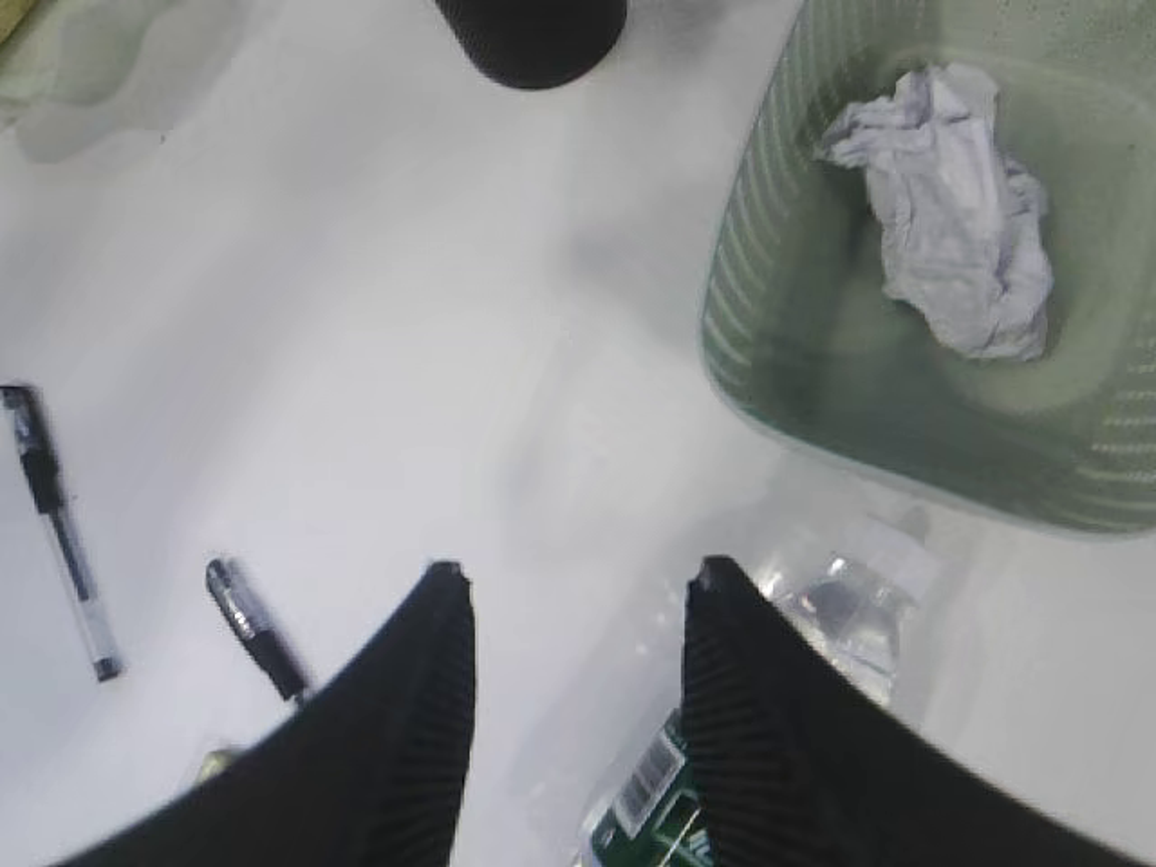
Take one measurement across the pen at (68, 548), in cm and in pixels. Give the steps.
Physical size: about 14.7 cm
Edge pixels: (14, 386), (111, 678)
Size in pixels = sqrt((111 - 14)^2 + (678 - 386)^2) = 308 px
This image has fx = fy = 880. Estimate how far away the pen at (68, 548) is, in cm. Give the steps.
Depth = focal length * physical size / size in pixels = 880 * 14.7 / 308 = 42.0 cm
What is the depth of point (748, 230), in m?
0.311
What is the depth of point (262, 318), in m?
0.412
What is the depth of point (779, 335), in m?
0.351
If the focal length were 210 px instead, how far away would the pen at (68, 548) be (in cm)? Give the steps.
Depth = focal length * physical size / size in pixels = 210 * 14.7 / 308 = 10.0 cm
